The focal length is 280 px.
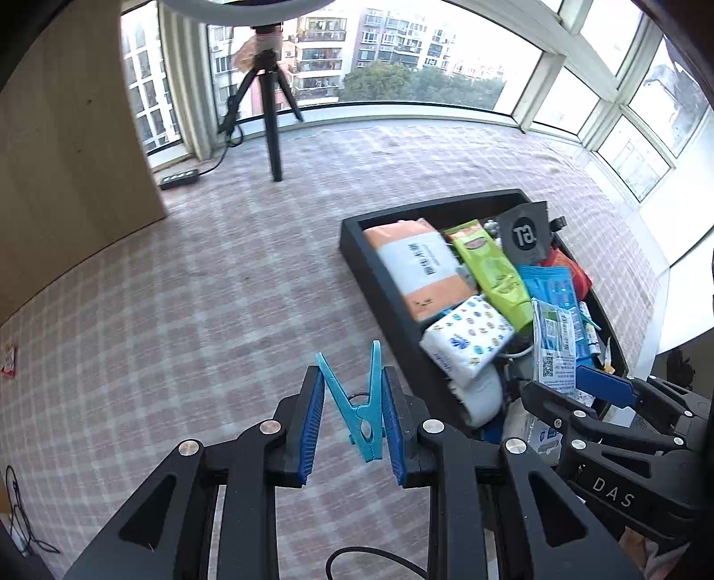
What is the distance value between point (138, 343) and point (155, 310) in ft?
0.136

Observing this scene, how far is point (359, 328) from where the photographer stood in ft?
0.895

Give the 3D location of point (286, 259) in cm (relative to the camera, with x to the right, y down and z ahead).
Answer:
(-7.5, -4.6, 29.4)

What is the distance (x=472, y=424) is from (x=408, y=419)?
164 mm

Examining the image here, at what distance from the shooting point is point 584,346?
0.641 ft

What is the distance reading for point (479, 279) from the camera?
26.0cm

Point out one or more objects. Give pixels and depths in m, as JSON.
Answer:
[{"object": "light-blue plastic clothespin", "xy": [372, 413], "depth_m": 0.106}]

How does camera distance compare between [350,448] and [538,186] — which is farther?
[538,186]

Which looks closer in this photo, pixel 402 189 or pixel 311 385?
pixel 311 385

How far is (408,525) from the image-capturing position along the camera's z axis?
195 mm

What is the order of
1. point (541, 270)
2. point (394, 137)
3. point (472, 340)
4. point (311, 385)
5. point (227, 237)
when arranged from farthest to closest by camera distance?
point (394, 137), point (227, 237), point (541, 270), point (472, 340), point (311, 385)

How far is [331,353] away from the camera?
0.258 m

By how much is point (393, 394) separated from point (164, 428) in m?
0.238

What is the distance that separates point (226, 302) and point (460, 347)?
22.4cm

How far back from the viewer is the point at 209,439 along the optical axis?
20.3 centimetres

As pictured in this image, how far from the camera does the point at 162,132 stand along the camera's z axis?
1.006ft

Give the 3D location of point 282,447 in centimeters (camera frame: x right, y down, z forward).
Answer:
(-2.1, 4.3, 7.1)

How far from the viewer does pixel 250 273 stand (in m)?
0.280
